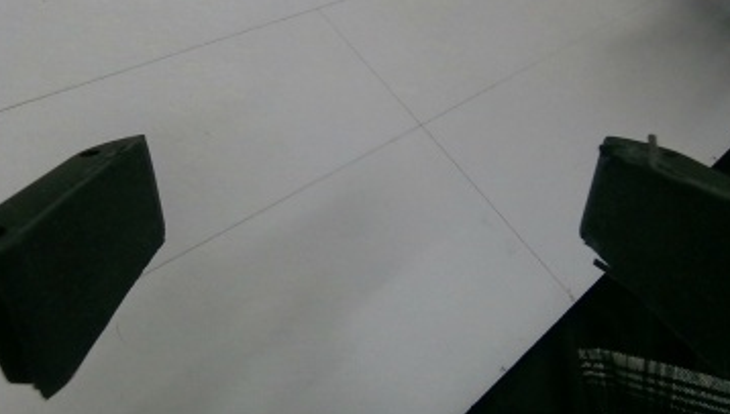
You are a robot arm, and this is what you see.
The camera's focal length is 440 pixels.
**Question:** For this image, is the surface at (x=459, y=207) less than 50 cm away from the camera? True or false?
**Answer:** True.

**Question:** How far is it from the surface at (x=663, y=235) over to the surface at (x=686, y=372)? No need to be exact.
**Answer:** Around 15 cm.

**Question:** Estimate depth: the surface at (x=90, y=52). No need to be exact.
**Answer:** Around 20 cm.

